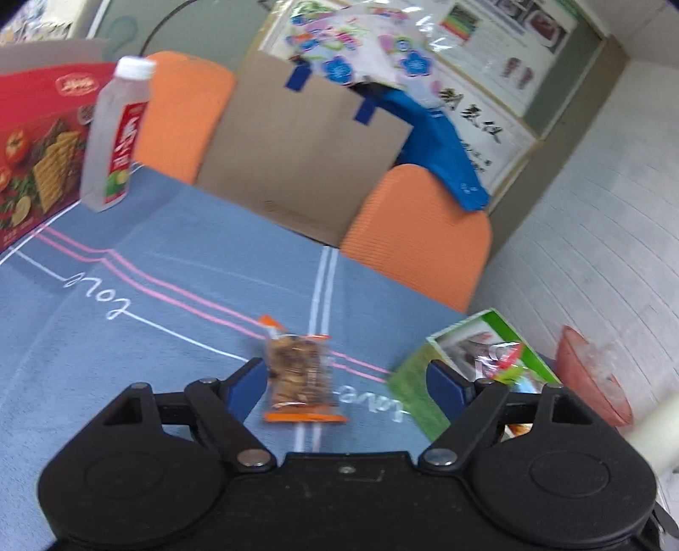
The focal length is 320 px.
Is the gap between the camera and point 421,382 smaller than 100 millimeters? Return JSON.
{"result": false}
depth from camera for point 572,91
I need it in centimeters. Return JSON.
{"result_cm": 71.4}
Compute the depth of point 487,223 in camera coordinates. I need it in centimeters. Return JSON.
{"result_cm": 72.2}
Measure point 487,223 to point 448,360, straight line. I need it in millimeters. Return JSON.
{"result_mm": 592}
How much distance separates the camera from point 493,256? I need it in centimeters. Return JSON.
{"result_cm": 109.3}
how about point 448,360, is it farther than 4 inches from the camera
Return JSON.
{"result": true}
